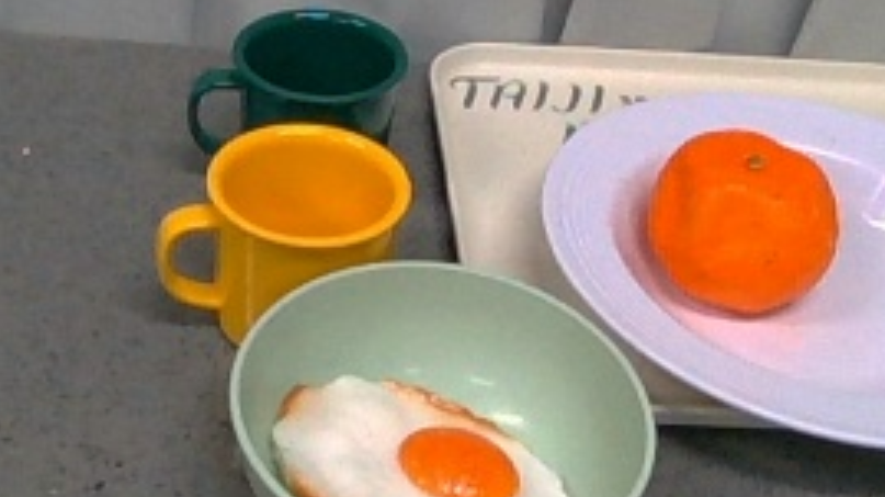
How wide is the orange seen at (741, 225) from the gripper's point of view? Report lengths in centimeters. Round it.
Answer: 7cm
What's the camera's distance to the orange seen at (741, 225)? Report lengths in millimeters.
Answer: 513mm
